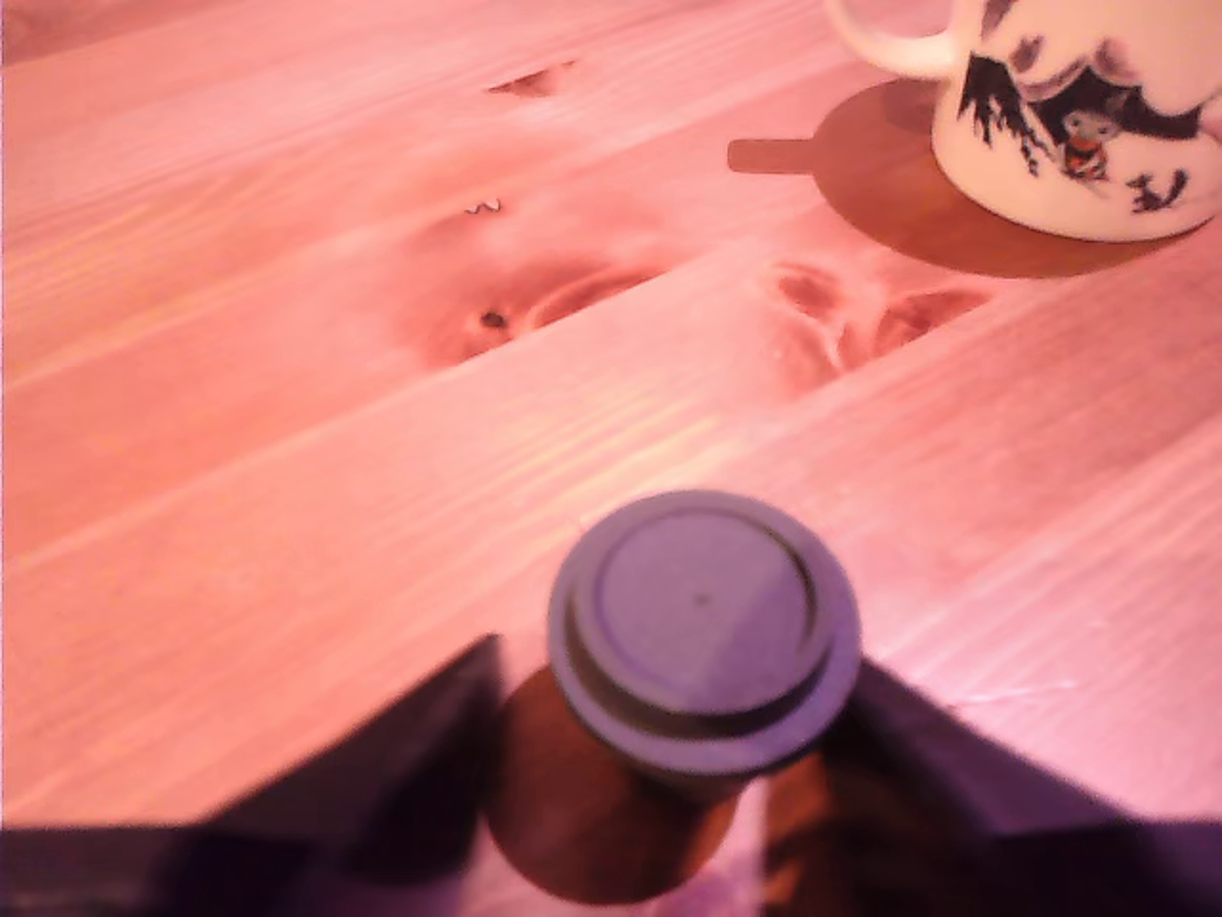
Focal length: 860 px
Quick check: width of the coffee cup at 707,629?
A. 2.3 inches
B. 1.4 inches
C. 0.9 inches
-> B.
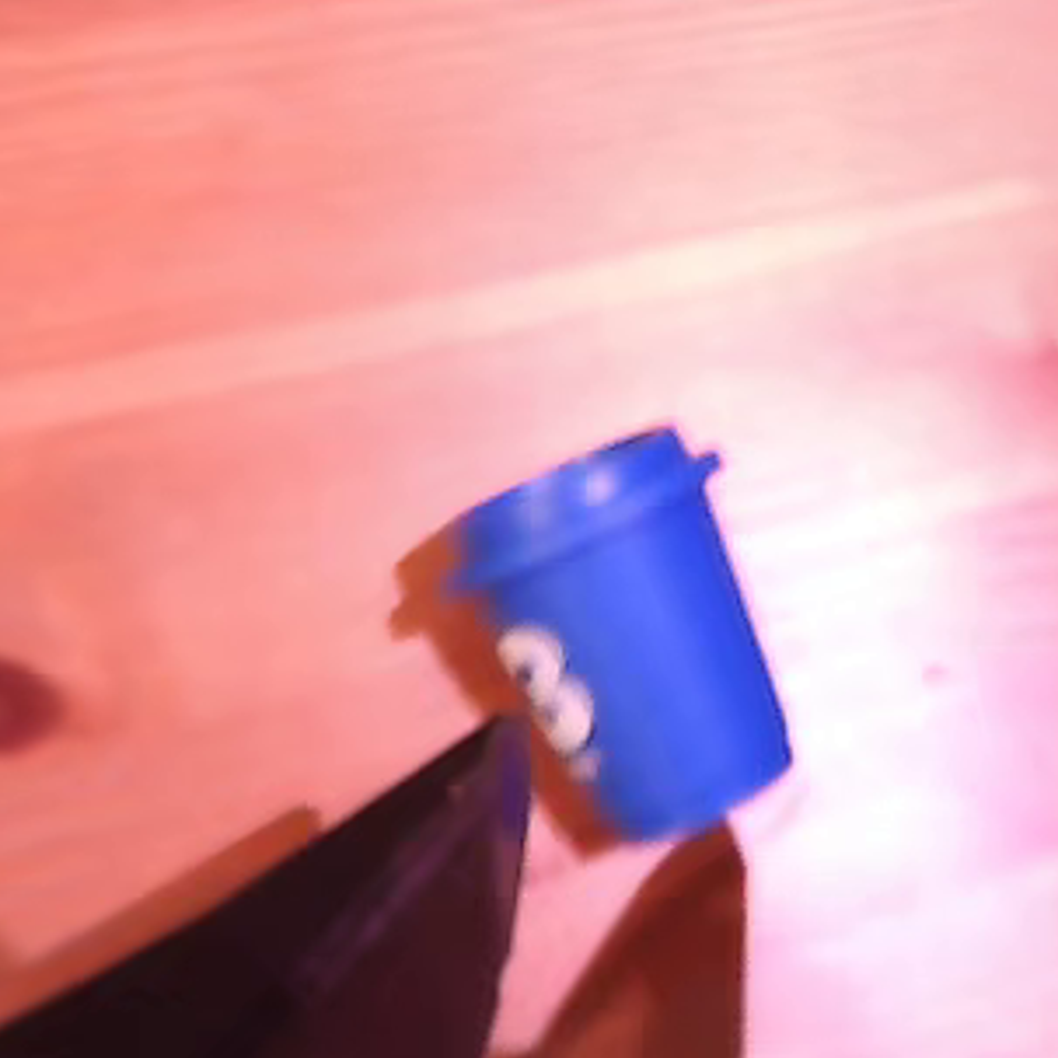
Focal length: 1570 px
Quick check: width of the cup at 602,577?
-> 1.0 inches.
